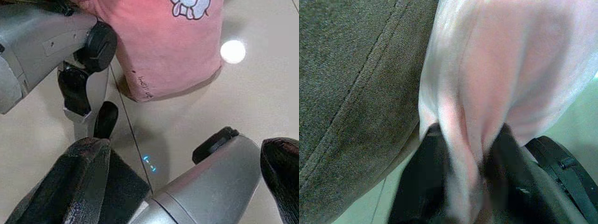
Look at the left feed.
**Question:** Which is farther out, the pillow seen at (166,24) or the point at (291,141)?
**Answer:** pillow seen at (166,24)

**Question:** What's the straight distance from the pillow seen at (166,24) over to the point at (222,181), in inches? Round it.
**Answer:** 12

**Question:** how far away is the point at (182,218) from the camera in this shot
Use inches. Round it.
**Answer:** 7

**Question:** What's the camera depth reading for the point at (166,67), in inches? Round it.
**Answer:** 21

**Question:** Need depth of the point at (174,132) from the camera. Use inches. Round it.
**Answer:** 27

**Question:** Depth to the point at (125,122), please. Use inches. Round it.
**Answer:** 27

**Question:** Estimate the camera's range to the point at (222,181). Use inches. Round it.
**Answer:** 8

